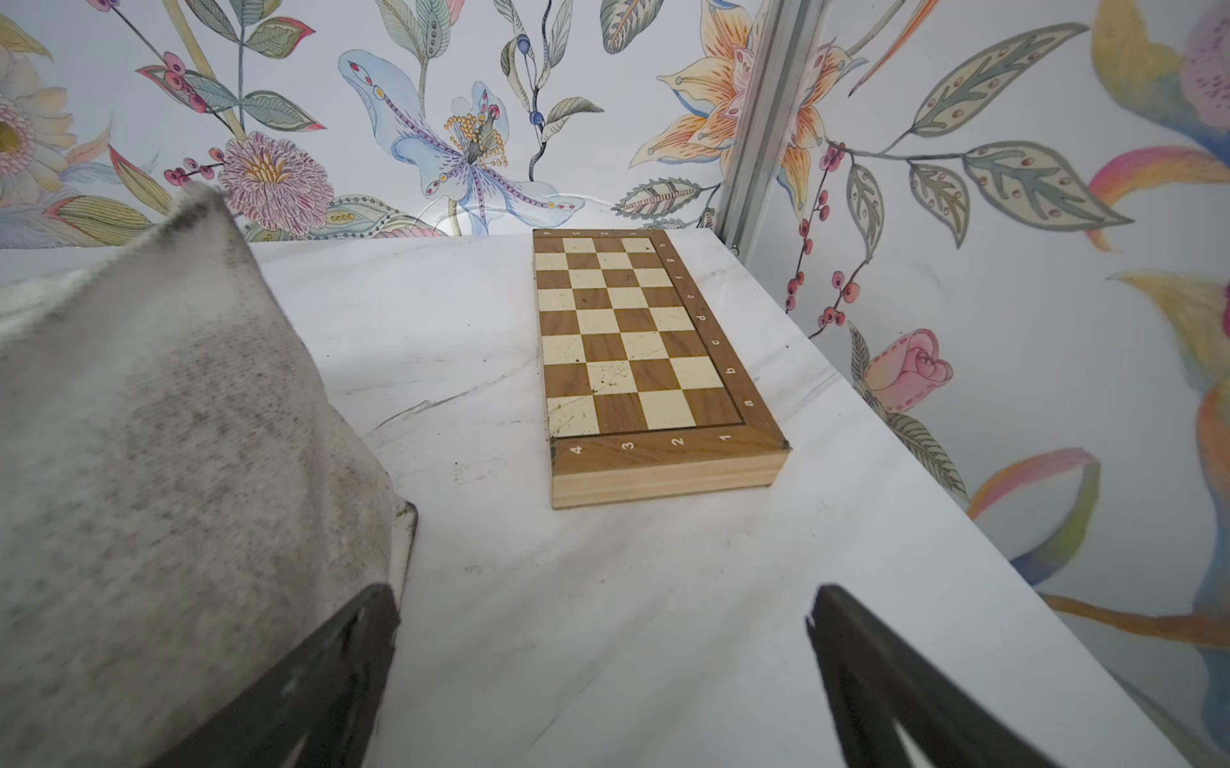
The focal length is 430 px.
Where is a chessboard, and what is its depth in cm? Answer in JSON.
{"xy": [660, 420], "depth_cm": 22.6}
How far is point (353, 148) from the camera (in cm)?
40.1
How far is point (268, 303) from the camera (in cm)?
11.8
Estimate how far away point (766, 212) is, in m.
0.483
